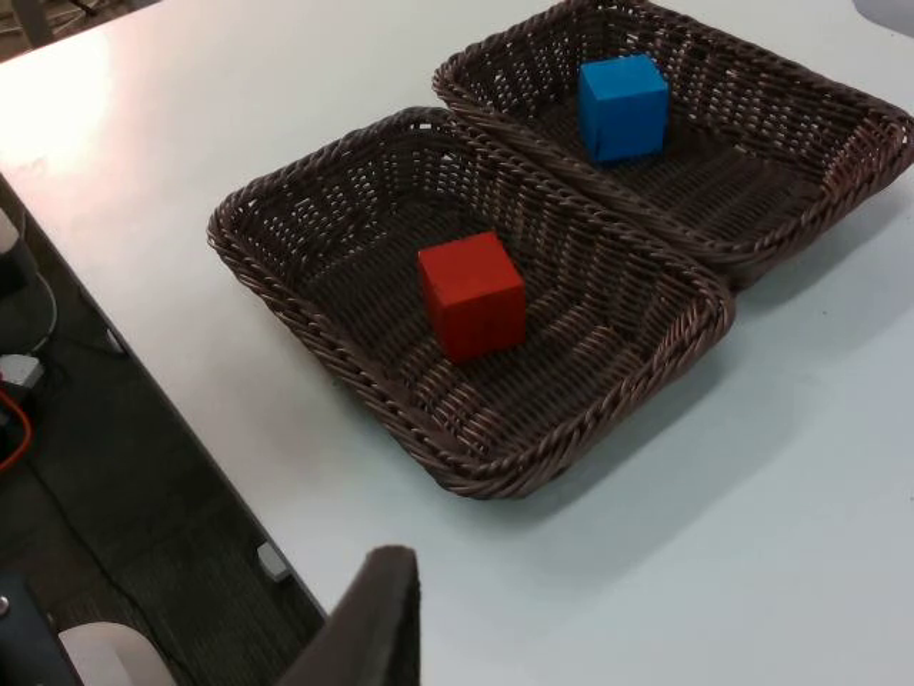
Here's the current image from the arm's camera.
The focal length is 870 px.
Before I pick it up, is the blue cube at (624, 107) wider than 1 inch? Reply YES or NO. YES.
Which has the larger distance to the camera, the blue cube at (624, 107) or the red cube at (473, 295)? blue cube
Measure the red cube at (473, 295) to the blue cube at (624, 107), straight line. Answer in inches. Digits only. 8.1
